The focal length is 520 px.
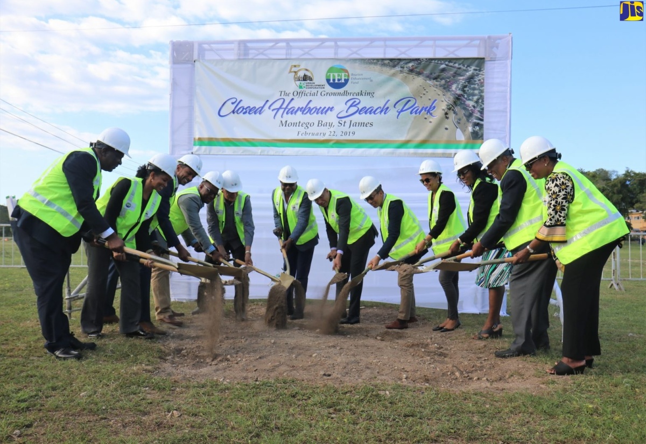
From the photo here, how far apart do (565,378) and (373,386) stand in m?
1.57

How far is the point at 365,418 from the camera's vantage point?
3174 millimetres

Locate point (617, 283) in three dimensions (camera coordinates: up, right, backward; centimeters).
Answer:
(-125, 596, -1052)

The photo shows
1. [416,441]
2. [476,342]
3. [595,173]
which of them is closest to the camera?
[416,441]

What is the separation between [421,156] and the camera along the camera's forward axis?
805 cm

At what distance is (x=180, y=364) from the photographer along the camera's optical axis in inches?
177

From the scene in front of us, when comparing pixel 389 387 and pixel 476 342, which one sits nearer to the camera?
pixel 389 387

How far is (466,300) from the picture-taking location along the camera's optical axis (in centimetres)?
814

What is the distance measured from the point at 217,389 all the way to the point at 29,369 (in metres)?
1.62

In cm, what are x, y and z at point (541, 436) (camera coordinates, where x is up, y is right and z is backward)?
(-123, 125, -298)

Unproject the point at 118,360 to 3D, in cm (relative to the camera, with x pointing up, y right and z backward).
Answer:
(-118, -175, -444)

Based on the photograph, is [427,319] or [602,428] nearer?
[602,428]

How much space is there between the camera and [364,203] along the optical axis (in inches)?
330

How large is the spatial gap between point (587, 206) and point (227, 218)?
14.7 ft

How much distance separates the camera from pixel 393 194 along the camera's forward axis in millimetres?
8125

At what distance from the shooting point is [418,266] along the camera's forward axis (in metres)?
6.27

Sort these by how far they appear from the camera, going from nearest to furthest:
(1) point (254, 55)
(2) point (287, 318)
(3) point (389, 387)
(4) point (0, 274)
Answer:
(3) point (389, 387)
(2) point (287, 318)
(1) point (254, 55)
(4) point (0, 274)

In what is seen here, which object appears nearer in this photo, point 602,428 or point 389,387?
point 602,428

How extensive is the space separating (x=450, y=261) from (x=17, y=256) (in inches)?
605

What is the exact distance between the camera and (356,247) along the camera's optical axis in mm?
6758

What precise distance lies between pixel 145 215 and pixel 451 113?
4913 mm

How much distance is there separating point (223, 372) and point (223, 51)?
576 cm

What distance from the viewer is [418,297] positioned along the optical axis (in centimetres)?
823
